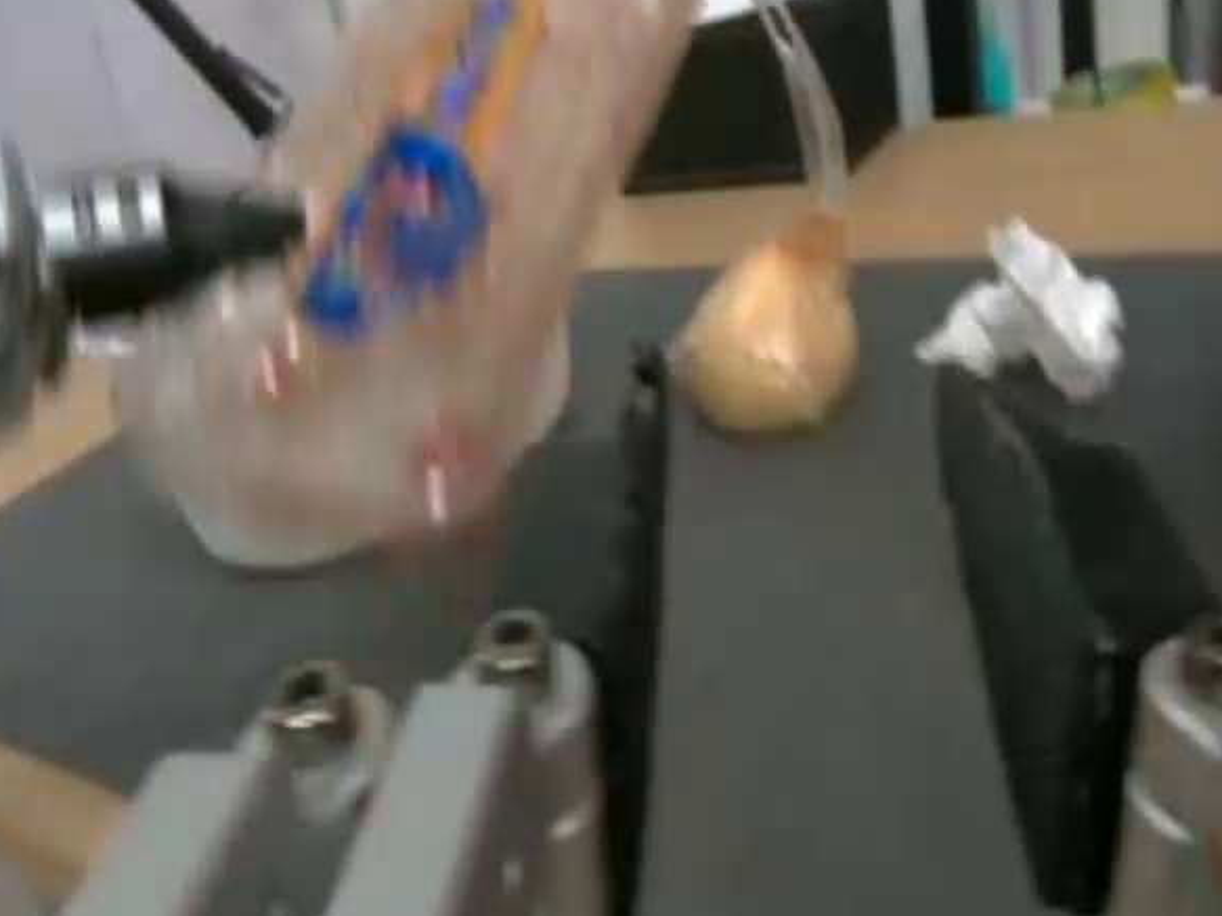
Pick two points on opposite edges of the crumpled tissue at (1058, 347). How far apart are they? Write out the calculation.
True size ~ 7.0 cm
Edges: (968, 288), (1112, 382)
Size in the image = sqrt((1112 - 968)**2 + (382 - 288)**2) = 172 px
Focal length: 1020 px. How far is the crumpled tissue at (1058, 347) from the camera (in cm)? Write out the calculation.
Distance from the camera = focal length * true size / size in the image = 1020 * 7.0 / 172 = 41.5 cm
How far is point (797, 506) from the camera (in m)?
0.401
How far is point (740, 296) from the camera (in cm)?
45.3
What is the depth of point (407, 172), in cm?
29.6
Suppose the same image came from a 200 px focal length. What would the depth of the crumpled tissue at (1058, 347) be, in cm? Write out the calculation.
Distance from the camera = focal length * true size / size in the image = 200 * 7.0 / 172 = 8.1 cm
